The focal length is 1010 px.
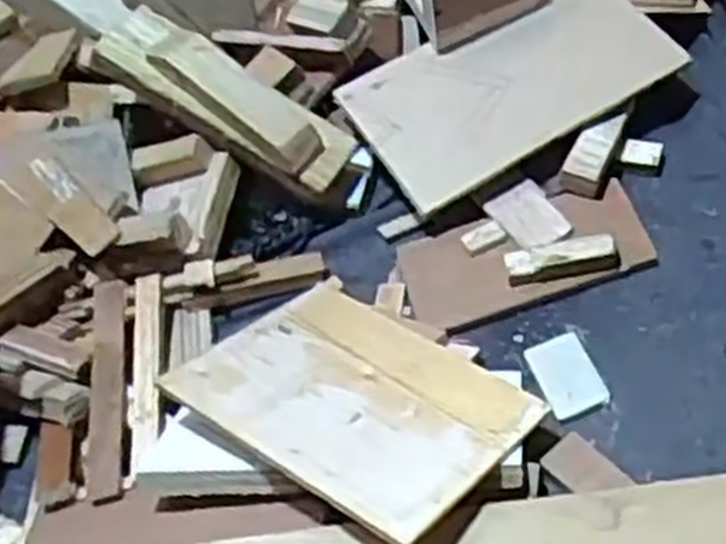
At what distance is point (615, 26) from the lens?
2.294 ft

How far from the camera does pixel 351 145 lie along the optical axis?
0.666 m

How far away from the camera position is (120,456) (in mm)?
575

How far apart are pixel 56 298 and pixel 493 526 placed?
0.329 m

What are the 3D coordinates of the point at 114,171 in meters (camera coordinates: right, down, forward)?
(-0.154, -0.065, 0.670)

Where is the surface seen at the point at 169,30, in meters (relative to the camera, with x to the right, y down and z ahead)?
(-0.122, -0.156, 0.670)

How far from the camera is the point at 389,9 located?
73.8cm

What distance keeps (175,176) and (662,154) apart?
320mm

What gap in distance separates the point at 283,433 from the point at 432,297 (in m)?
0.153

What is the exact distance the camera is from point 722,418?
0.538m

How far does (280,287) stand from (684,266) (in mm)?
253

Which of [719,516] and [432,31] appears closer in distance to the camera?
[719,516]

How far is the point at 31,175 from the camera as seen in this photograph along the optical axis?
2.128ft

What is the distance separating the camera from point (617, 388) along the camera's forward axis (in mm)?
562

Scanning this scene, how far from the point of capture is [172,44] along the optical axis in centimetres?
65.9

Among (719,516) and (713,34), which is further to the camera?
(713,34)

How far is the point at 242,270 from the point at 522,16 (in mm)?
265

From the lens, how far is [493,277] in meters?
0.618

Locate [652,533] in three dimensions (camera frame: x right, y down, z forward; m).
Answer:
(0.142, 0.128, 0.486)

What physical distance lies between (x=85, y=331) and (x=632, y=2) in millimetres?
433
